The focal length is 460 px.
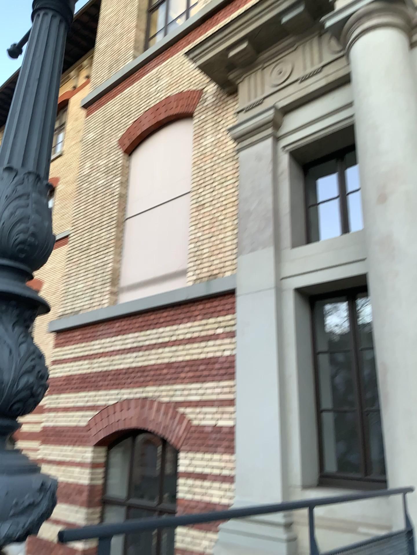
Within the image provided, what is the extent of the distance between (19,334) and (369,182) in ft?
10.9

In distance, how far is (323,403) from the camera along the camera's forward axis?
186 inches

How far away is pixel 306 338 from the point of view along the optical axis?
4.91 m

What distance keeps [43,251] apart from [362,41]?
4.09m

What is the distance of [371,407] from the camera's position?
442cm

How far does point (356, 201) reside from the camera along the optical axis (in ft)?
15.8

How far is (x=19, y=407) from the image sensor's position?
3.39 ft

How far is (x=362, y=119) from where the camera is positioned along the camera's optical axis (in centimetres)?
400

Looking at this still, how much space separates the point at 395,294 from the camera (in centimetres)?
330

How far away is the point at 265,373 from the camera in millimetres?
4789

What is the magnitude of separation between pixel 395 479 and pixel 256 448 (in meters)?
1.78

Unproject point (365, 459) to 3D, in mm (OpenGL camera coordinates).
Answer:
(1469, -1759, -4320)

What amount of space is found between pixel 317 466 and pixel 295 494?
16.4 inches

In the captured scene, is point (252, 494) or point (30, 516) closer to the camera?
point (30, 516)

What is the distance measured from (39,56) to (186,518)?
1441 millimetres

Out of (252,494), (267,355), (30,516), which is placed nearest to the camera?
(30,516)

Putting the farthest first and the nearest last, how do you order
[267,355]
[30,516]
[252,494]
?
[267,355]
[252,494]
[30,516]

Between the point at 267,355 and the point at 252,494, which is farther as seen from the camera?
the point at 267,355

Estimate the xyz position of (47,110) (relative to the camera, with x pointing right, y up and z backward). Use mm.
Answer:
(-455, 459, -1316)

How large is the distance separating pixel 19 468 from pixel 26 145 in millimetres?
814

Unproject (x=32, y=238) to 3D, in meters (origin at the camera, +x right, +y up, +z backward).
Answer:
(-0.44, 0.08, -1.16)

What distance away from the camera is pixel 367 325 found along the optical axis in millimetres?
4688
